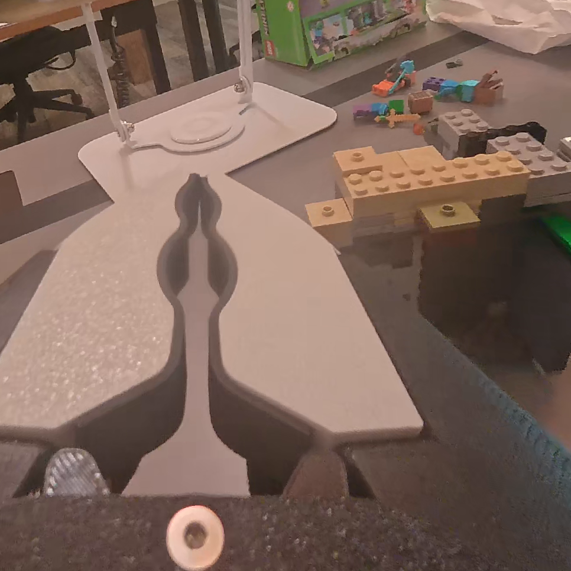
farther from viewpoint point (194,423) vs point (382,456) ... point (194,423)
farther from viewpoint point (317,185) vs point (177,97) ... point (177,97)
farther from viewpoint point (298,202) vs point (117,348) ... point (298,202)
range point (382,456) to point (295,176) ... 32.9 centimetres
distance from point (194,423) to point (177,97) ... 42.6 centimetres
sensor-to-point (295,176) distance ... 37.8 centimetres
